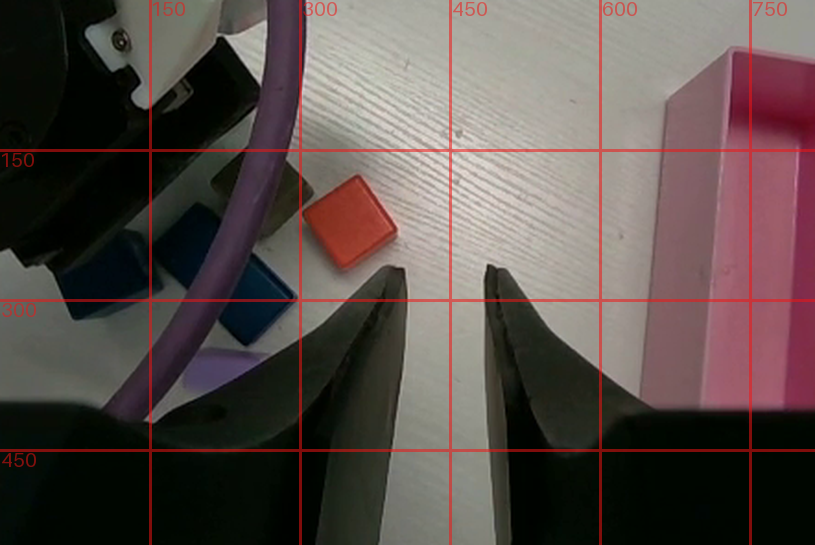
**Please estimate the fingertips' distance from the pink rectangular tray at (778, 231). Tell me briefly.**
Measured from the fingertips, the pink rectangular tray at (778, 231) is 25.3 cm away.

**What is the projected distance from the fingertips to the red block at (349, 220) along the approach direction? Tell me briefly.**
To be level with the red block at (349, 220), the gripper must still advance 10.5 cm.

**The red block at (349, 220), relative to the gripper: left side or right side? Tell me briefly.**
To reach the red block at (349, 220), the hand has to go left.

